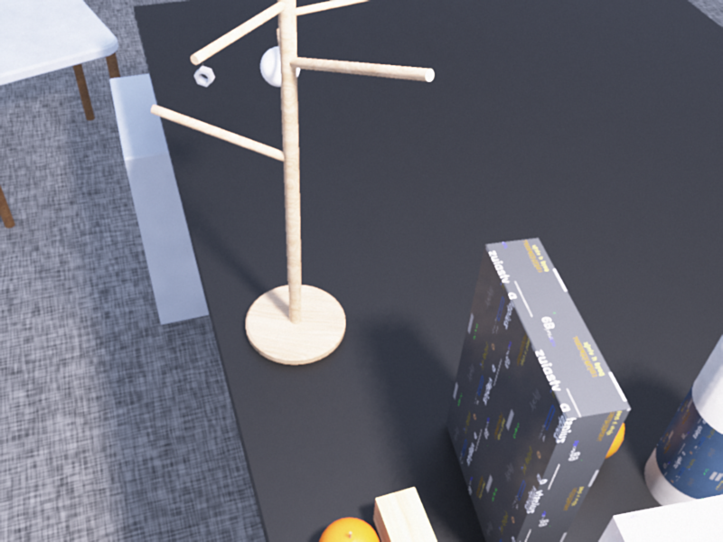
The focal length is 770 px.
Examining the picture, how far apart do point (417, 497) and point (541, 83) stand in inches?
36.39

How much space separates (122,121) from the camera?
1.648 m

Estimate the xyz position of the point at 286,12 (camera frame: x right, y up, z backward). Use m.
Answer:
(-0.066, 0.231, -0.683)

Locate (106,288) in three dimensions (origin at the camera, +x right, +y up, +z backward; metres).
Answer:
(-0.670, -0.046, -2.014)

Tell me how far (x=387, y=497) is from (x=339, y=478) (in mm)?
82

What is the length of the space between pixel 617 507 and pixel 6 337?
1.559 m

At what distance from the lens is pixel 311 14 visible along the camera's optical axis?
1599mm

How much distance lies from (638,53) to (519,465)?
3.716 feet

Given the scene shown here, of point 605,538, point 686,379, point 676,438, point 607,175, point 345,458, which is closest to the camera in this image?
point 605,538

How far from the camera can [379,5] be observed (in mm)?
1636

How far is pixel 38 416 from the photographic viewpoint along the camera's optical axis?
173.4cm

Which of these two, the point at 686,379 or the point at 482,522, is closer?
the point at 482,522

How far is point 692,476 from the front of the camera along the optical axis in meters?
0.791

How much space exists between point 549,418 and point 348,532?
10.19 inches

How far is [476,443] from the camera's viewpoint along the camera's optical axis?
0.799 m

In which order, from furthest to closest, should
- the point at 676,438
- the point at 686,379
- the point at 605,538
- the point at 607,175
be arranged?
the point at 607,175, the point at 686,379, the point at 676,438, the point at 605,538

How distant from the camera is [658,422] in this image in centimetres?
92.5

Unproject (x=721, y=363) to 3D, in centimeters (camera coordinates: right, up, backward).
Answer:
(33.1, -8.5, -70.6)

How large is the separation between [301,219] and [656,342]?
0.528m

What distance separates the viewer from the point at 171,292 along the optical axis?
6.113ft

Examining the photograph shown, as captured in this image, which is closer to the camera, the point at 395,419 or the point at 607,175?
the point at 395,419

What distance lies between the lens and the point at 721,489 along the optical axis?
791 millimetres
